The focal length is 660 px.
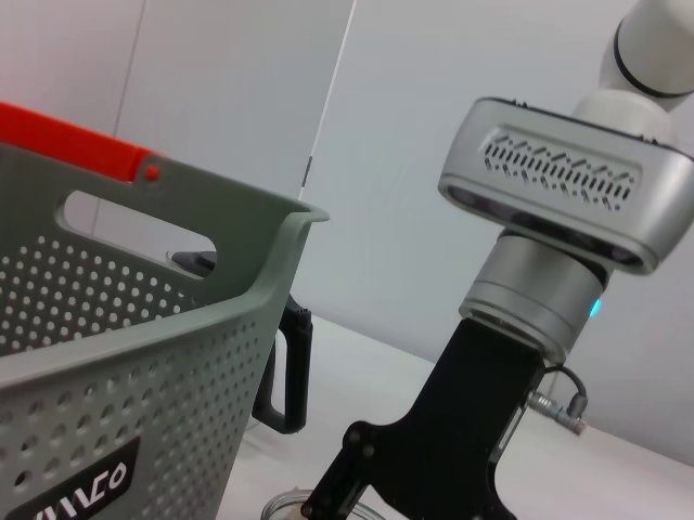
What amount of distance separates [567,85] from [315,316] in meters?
0.418

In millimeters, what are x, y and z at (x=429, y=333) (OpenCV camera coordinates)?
(115, 89, 840)

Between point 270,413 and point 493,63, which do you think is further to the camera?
point 493,63

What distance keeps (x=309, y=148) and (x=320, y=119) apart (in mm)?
40

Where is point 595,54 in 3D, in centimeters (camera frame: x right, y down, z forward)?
(29.1, -23.8, 75.8)

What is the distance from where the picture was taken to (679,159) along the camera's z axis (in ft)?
0.819

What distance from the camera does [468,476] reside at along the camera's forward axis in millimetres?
288

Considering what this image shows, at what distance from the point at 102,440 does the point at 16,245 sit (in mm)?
251

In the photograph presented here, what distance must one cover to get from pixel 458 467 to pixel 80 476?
0.161 metres

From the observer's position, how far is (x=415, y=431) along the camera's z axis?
0.989ft

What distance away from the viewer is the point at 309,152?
867mm

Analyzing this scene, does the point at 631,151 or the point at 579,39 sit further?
the point at 579,39

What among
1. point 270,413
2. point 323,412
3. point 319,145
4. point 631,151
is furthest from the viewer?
point 319,145

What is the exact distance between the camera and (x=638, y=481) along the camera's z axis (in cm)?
63.6

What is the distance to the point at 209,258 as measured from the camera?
0.485 m

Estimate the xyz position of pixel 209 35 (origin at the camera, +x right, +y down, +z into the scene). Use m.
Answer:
(-0.175, -0.308, 0.894)

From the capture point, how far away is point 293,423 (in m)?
0.458

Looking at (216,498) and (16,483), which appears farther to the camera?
(216,498)

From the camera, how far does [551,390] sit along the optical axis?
798mm

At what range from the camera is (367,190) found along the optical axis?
85.0 centimetres

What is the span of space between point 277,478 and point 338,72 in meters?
0.562

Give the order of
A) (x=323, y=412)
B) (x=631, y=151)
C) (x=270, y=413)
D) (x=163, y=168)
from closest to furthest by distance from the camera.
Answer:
1. (x=631, y=151)
2. (x=163, y=168)
3. (x=270, y=413)
4. (x=323, y=412)

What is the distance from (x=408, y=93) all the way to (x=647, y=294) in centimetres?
36.9
